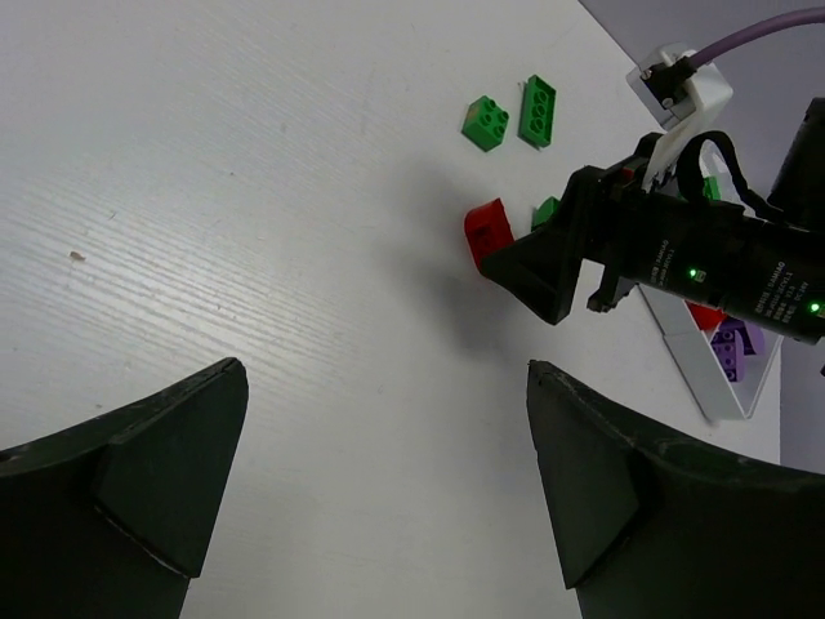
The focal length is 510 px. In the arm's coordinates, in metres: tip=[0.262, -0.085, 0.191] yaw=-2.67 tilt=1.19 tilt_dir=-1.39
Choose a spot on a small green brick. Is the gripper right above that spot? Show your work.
Small green brick: pixel (485, 123)
Spot straight below the gripper: (212, 395)
Error right in the picture ≈ 0.192 m
Error up in the picture ≈ 0.231 m
Picture right, in the arm's axes = (cos(yaw), sin(yaw)) = (cos(-2.67), sin(-2.67)) = (-0.891, -0.454)
Picture up, in the arm's axes = (-sin(yaw), cos(yaw)) = (0.454, -0.891)
Move = error right · picture right + error up · picture up = 0.192 · (-0.891, -0.454) + 0.231 · (0.454, -0.891) = (-0.066, -0.293) m
Target = tip + move = (0.262, -0.085) + (-0.066, -0.293) = (0.196, -0.378) m
Distance to move = √((-0.066)² + (-0.293)²) = 0.300 m
Lined up (within 0.02 m)? 0.300 ≥ 0.02, so no
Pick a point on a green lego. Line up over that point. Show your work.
Green lego: pixel (539, 96)
Spot straight below the gripper: (212, 395)
Error right in the picture ≈ 0.277 m
Error up in the picture ≈ 0.298 m
Picture right, in the arm's axes = (cos(yaw), sin(yaw)) = (cos(-2.67), sin(-2.67)) = (-0.891, -0.454)
Picture up, in the arm's axes = (-sin(yaw), cos(yaw)) = (0.454, -0.891)
Move = error right · picture right + error up · picture up = 0.277 · (-0.891, -0.454) + 0.298 · (0.454, -0.891) = (-0.112, -0.391) m
Target = tip + move = (0.262, -0.085) + (-0.112, -0.391) = (0.150, -0.476) m
Distance to move = √((-0.112)² + (-0.391)²) = 0.407 m
Lined up before the move (within 0.02 m)? 0.407 ≥ 0.02, so no
